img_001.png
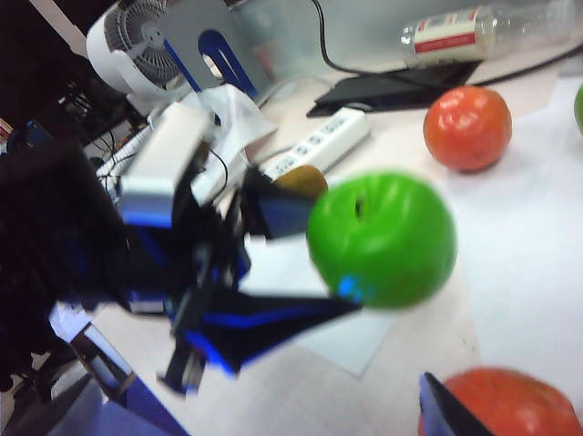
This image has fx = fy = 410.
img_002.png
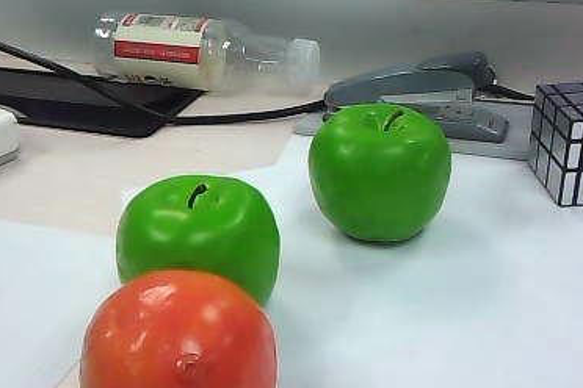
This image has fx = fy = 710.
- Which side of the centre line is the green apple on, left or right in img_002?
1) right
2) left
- 1
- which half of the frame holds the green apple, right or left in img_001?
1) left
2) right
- 2
